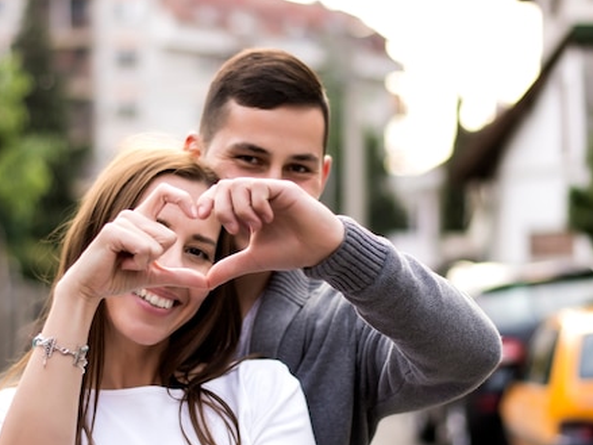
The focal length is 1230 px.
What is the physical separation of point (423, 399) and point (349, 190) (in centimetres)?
2019

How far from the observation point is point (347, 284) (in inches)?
88.5

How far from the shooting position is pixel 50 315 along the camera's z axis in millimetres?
2212

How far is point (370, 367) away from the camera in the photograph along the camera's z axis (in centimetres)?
264

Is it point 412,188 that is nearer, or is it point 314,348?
point 314,348

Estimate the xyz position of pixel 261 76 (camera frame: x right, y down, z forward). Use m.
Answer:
(-0.08, -0.33, 2.76)

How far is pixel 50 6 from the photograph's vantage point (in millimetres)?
73163

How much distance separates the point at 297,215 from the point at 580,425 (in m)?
6.31

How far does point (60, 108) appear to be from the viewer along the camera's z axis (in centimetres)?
6094

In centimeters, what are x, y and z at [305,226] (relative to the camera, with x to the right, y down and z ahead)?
(2, 1, 219)

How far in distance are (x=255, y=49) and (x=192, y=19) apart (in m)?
72.6

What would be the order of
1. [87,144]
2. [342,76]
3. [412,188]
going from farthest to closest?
[87,144]
[412,188]
[342,76]

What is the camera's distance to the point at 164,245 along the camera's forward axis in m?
2.14

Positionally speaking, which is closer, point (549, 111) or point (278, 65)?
point (278, 65)

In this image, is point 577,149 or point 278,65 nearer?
point 278,65

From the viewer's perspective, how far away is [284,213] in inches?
85.9

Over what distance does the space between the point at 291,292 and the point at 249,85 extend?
475 mm

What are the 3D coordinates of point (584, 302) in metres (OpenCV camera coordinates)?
(2.86, 0.79, 12.33)

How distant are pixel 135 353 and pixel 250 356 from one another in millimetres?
245

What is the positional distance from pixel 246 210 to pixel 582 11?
26.2 metres

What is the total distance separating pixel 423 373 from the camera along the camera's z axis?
2452mm

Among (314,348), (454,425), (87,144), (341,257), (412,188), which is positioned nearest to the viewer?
(341,257)

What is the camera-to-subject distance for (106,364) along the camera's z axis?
99.8 inches
